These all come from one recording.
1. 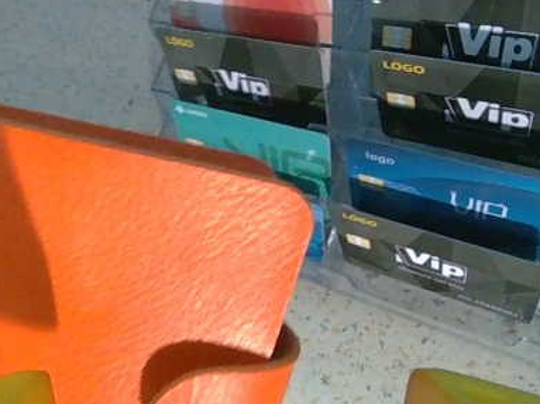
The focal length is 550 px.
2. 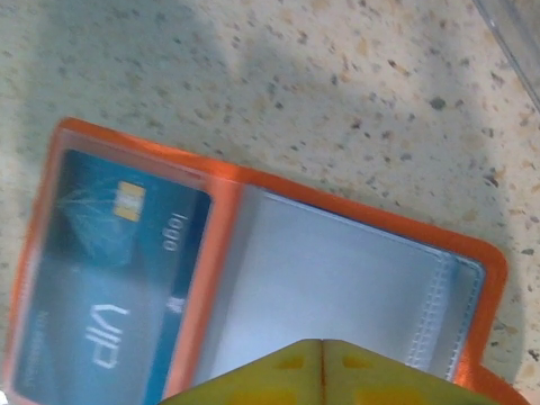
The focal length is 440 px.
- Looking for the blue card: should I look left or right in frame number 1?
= right
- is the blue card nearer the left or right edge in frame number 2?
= left
